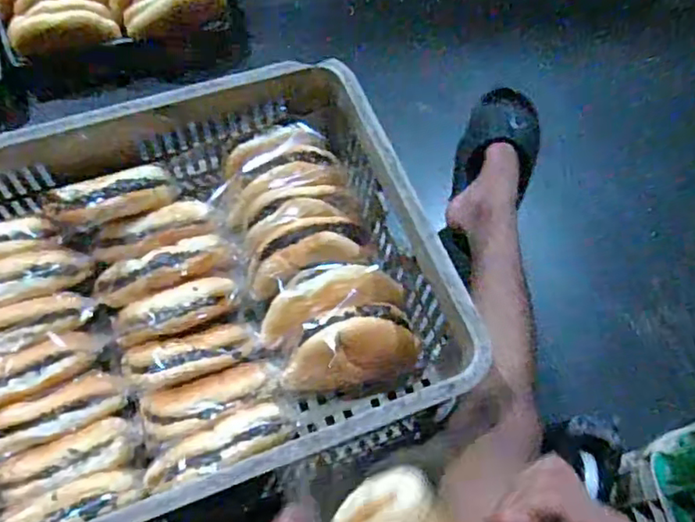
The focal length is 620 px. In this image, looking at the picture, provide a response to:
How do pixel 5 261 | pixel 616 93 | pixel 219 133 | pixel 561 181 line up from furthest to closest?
pixel 561 181 → pixel 616 93 → pixel 219 133 → pixel 5 261

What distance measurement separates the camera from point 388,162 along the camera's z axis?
66.5cm

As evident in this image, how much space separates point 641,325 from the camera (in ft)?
3.105

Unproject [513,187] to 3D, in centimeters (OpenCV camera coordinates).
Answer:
(23.5, -10.4, 87.3)

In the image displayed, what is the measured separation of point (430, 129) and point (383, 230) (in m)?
0.399

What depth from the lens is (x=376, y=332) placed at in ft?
2.134

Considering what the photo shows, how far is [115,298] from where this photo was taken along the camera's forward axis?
66.2 centimetres

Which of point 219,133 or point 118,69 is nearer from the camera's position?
point 219,133

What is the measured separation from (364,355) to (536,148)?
500 millimetres

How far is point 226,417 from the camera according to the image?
0.593 m

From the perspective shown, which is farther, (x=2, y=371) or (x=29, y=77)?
(x=29, y=77)

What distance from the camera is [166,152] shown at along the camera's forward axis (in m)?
0.749

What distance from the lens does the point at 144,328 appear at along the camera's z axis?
641 mm

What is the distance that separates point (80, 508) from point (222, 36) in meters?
0.796

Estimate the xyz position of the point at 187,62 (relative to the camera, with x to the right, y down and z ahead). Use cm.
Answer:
(-27.2, -33.8, 104.8)

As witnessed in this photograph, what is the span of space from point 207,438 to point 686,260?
28.60 inches

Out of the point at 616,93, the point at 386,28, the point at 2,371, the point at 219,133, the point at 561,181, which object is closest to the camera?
the point at 2,371

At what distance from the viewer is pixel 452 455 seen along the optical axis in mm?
632

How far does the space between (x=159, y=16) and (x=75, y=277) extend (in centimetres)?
53.4

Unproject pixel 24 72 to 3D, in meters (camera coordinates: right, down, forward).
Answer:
(-0.516, -0.301, 0.984)

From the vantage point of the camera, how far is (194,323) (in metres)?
0.643

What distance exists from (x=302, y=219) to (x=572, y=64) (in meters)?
0.487

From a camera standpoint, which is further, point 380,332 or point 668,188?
point 668,188
